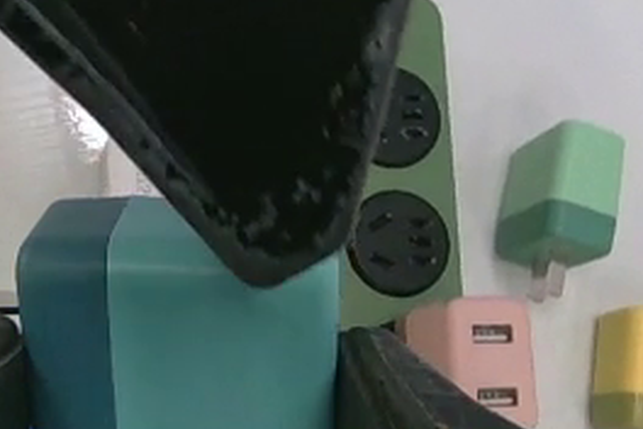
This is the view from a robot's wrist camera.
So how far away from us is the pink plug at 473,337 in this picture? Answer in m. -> 0.273
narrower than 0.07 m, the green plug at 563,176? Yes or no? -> yes
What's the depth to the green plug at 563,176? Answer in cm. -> 32.8
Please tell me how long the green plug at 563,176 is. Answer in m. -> 0.064
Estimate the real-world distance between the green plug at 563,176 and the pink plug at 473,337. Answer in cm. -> 8.7
